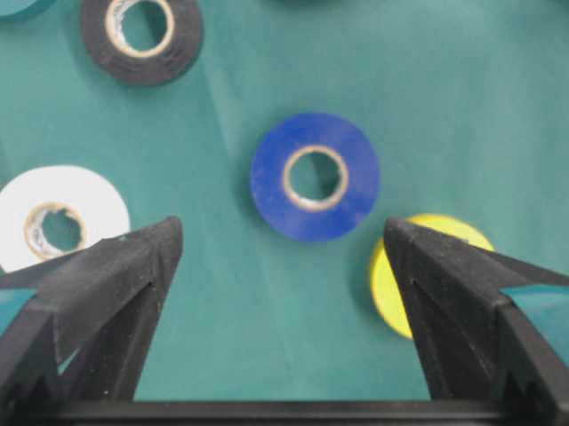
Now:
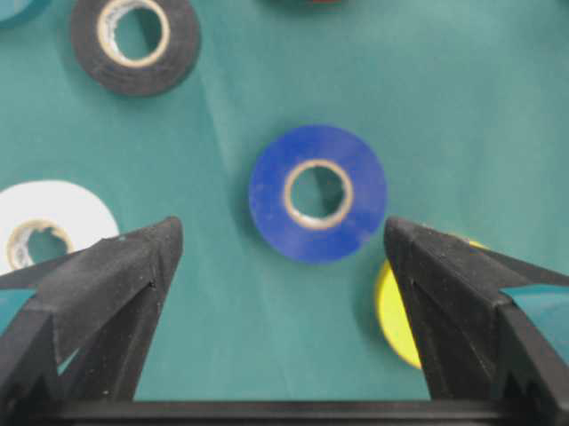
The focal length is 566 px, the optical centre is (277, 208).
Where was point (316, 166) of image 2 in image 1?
[314, 152]
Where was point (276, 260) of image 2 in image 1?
[276, 240]
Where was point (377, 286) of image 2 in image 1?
[370, 262]
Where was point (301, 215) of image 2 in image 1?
[300, 197]
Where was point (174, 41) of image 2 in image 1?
[179, 33]
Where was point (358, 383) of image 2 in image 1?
[353, 354]
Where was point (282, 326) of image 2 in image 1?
[282, 301]
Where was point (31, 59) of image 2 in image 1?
[42, 50]
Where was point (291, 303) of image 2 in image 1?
[290, 279]
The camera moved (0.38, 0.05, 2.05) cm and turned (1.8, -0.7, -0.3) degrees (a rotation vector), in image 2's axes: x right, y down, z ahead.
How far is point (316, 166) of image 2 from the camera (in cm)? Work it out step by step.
In image 1: (314, 152)
Lens distortion: small
Without the rotation = (314, 152) rotated by (-1.8, 0.7, 0.3) degrees = (321, 170)
Disparity in x = 321 - 316 = 5 px, too small to triangulate
Estimated depth ~ 32.0 cm
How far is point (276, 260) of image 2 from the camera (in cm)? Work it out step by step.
In image 1: (276, 240)
Lens distortion: small
Without the rotation = (276, 240) rotated by (-1.8, 0.7, 0.3) degrees = (283, 258)
Disparity in x = 283 - 276 = 7 px, too small to triangulate
Estimated depth ~ 32.7 cm
